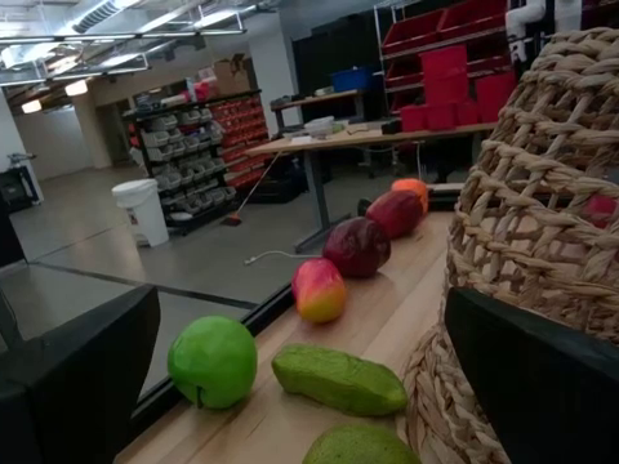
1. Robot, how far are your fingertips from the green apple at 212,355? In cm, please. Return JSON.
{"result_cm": 27.3}
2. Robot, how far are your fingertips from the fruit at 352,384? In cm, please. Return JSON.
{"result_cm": 24.4}
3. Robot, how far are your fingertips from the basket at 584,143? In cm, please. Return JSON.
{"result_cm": 16.0}
